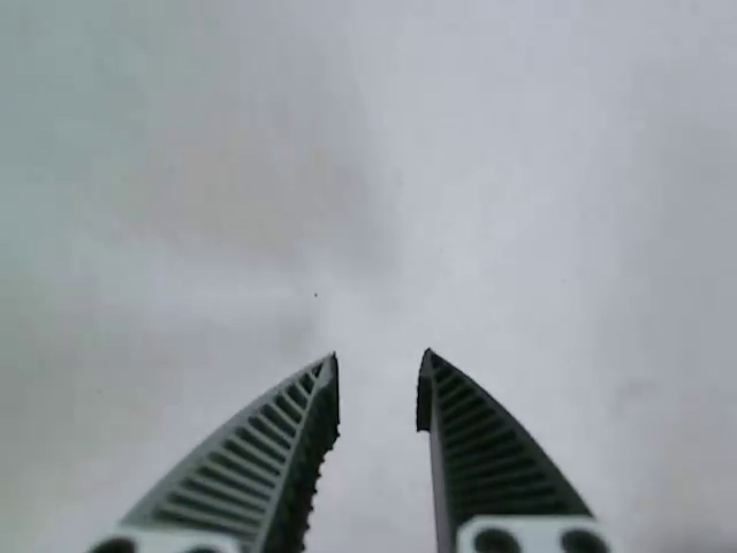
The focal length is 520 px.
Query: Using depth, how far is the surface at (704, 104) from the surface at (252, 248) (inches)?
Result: roughly 5.6 inches
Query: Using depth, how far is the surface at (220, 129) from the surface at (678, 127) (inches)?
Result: roughly 5.3 inches
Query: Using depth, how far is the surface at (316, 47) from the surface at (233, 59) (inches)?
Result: roughly 0.9 inches
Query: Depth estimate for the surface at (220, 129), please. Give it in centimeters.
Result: roughly 14.2 centimeters
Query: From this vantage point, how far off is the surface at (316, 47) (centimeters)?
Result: roughly 14.3 centimeters
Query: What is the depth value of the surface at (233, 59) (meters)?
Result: roughly 0.141 meters
